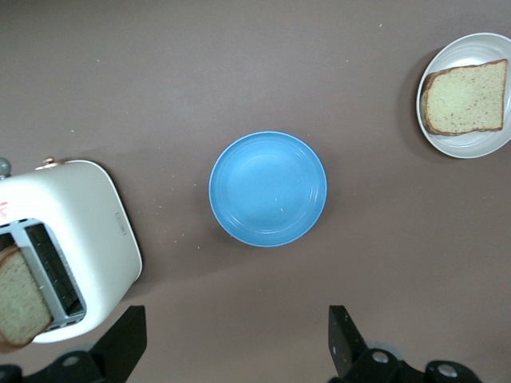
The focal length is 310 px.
the toaster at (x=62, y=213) sideways distance from gripper (centimetres): 23.0 left
the toaster camera depth (centimetres): 37.6
